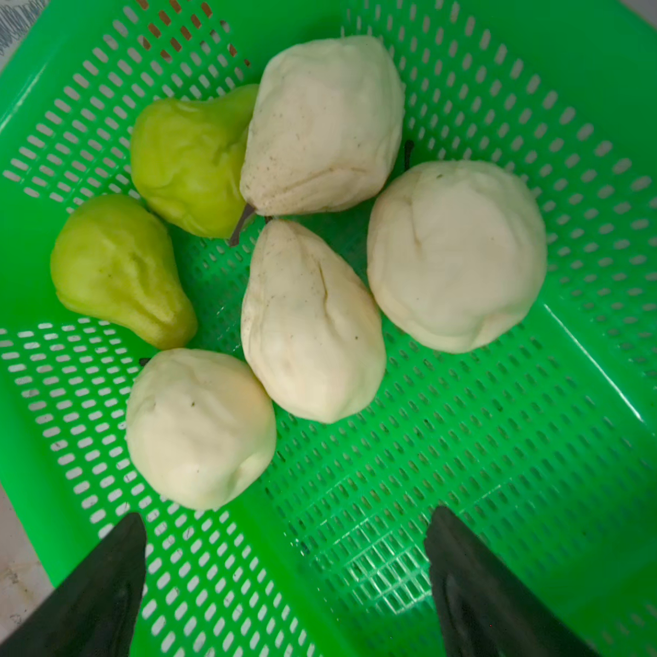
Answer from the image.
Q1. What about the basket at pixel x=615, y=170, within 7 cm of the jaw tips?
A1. no

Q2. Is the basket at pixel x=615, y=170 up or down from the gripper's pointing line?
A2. up

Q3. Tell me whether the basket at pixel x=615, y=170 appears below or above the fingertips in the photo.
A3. above

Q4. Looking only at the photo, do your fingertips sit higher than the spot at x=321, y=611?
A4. yes

